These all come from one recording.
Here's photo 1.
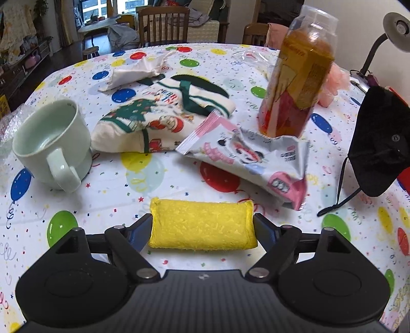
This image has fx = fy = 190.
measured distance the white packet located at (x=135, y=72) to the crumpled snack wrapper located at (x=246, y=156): 236 millimetres
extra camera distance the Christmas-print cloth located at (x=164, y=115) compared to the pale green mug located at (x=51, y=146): 71 millimetres
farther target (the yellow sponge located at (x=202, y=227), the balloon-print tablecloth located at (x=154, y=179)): the balloon-print tablecloth
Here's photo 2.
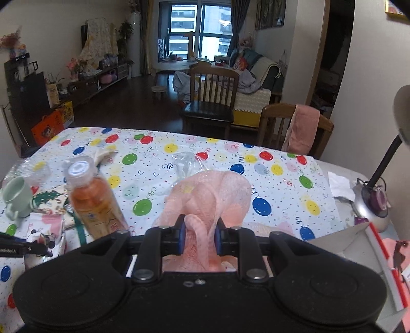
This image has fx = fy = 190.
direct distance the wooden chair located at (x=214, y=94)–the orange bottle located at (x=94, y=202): 1711 millimetres
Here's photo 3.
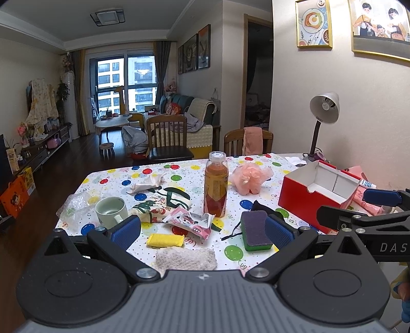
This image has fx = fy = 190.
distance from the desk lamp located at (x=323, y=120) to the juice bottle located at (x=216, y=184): 583 millimetres
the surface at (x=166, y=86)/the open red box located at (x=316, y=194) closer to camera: the open red box located at (x=316, y=194)
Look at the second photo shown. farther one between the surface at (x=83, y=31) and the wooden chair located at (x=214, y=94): the surface at (x=83, y=31)
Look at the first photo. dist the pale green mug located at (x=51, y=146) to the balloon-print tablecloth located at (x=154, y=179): 109 millimetres
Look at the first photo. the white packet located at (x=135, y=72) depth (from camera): 278 millimetres
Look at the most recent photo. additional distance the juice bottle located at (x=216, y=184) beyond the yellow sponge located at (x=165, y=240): 70 millimetres
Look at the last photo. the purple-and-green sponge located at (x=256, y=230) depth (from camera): 434 millimetres
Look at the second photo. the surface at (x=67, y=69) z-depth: 2172 millimetres
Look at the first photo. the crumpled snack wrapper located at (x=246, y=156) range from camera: 182 millimetres
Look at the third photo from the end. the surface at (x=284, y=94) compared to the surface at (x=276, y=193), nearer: the surface at (x=276, y=193)
